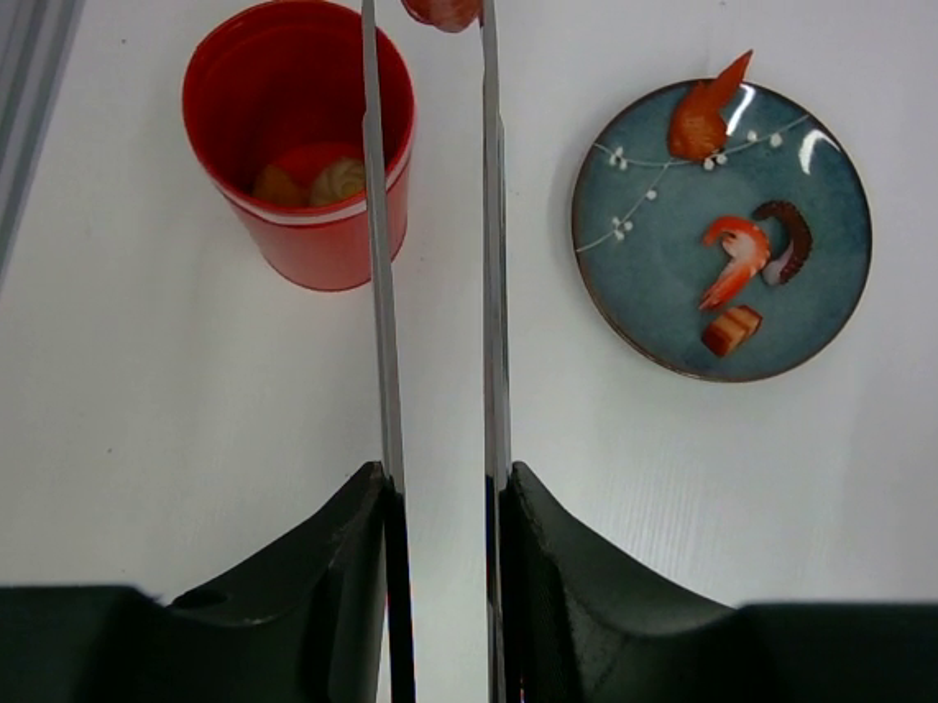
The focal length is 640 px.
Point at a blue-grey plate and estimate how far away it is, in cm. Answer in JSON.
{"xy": [648, 263], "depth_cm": 44.5}
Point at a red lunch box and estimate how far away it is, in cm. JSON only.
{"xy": [303, 148], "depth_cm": 41.8}
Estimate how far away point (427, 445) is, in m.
0.435
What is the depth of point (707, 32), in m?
0.470
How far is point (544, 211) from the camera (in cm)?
45.2
